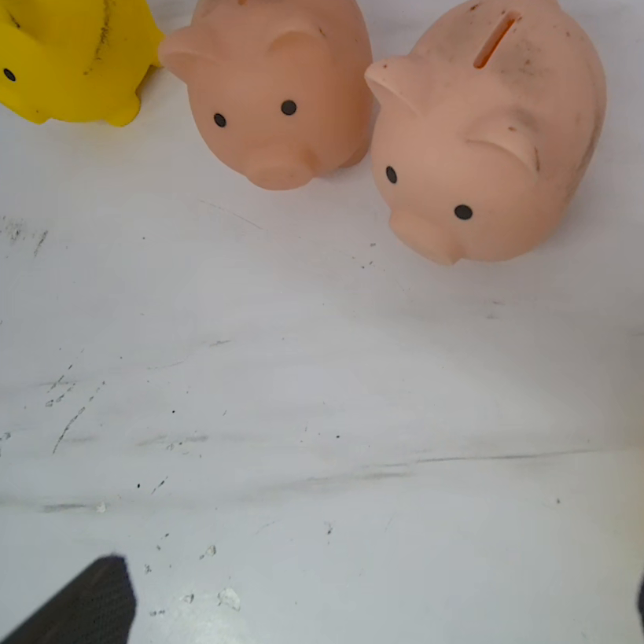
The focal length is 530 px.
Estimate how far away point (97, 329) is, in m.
0.339
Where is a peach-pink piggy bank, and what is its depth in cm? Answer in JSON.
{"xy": [495, 93], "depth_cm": 20.5}
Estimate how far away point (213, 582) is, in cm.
27.6
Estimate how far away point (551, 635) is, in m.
0.235
